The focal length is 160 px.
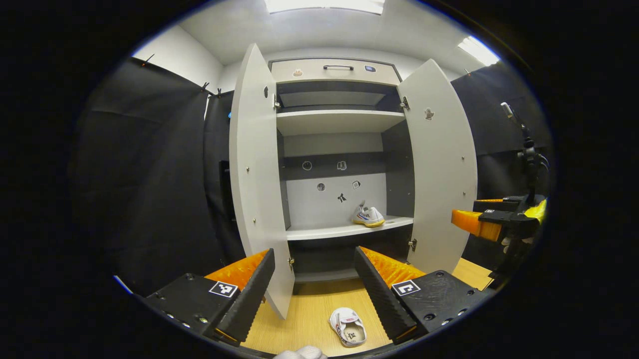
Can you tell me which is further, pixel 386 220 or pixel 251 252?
pixel 386 220

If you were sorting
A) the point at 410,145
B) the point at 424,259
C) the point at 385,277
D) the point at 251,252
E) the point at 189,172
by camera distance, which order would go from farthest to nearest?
the point at 189,172 > the point at 410,145 > the point at 424,259 > the point at 251,252 > the point at 385,277

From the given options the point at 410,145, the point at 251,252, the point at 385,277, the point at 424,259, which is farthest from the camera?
the point at 410,145

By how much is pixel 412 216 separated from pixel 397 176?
20.6 centimetres

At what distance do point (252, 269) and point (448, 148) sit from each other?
1.600 ft

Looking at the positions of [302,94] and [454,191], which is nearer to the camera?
[454,191]

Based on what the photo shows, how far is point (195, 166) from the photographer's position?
0.758 metres

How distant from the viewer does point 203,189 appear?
2.644 feet

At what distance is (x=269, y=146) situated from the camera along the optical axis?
39.4 cm

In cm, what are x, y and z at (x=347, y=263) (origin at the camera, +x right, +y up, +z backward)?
(11.1, -35.9, -54.0)

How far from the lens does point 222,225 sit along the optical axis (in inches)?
34.34

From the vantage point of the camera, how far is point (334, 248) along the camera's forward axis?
26.92 inches

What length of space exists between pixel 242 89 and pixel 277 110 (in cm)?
29.8

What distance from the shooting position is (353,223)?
24.30 inches

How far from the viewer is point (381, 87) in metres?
0.498

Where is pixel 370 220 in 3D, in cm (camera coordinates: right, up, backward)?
(17.2, -14.5, -49.5)

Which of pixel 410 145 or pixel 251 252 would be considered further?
pixel 410 145

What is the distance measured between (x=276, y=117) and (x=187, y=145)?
67.3cm

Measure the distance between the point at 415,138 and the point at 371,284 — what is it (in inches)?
21.13

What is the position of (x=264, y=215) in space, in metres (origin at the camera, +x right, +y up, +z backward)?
(-0.110, -0.079, -0.306)

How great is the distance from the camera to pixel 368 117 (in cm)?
51.5

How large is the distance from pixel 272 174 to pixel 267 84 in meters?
0.297

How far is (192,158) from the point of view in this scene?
0.730 meters
